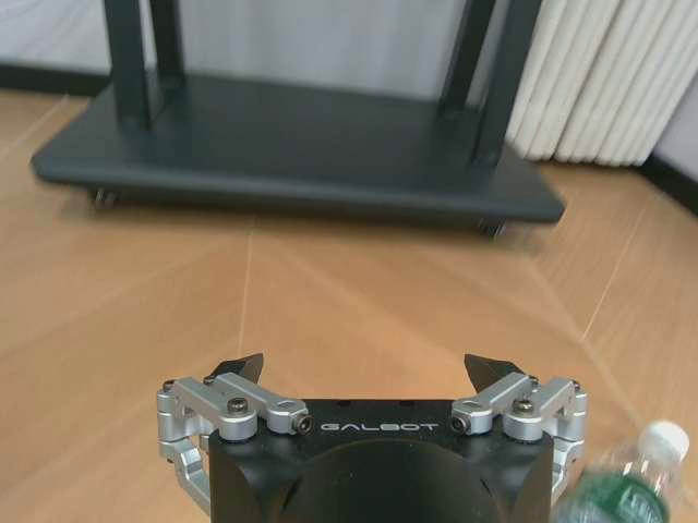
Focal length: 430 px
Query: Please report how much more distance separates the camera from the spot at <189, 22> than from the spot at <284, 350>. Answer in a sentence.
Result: It's 33.4 centimeters deeper.
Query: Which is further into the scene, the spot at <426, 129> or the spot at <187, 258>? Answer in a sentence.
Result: That's the spot at <426, 129>.
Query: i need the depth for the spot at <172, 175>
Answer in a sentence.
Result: I'd say 47.7 centimeters.
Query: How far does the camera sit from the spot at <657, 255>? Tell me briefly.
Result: About 65.1 centimeters.
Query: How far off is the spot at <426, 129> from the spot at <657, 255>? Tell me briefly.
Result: Around 40.8 centimeters.
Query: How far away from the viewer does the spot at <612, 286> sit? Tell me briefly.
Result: Estimated at 56.9 centimeters.
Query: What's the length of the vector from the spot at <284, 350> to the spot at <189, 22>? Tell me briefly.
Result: Roughly 64.4 centimeters.
